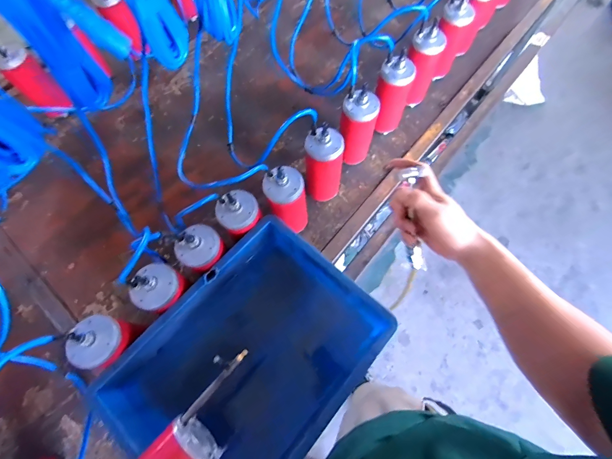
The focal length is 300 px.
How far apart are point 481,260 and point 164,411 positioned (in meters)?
0.56

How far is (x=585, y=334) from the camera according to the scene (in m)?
0.35

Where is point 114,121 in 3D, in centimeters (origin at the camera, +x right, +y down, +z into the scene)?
(-51.2, -29.0, 81.0)

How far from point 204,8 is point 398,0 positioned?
850 millimetres

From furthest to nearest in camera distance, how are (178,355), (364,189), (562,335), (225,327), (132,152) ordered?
(132,152) > (364,189) > (225,327) > (178,355) > (562,335)

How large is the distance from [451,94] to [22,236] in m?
1.16

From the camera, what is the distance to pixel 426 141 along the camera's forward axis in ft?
2.57

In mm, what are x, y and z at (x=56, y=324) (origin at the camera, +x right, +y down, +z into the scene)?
(-506, 192, 615)

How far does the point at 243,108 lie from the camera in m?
0.86

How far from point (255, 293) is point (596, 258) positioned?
159.3 cm

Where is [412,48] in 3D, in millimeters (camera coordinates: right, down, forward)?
(244, -415, 694)

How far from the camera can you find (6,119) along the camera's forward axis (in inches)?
14.04

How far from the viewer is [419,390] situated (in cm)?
120.1

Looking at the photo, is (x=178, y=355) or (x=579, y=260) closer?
(x=178, y=355)

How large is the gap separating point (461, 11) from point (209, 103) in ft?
2.18

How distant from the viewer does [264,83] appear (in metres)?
0.86

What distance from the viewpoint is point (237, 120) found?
0.86 m

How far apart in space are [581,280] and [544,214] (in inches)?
13.15

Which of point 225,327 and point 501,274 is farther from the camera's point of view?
point 225,327

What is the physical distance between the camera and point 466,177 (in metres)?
1.58

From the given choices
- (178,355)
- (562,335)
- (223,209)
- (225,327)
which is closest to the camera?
(562,335)

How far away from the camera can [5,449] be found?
0.55 meters

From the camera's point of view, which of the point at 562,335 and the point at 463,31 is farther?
the point at 463,31
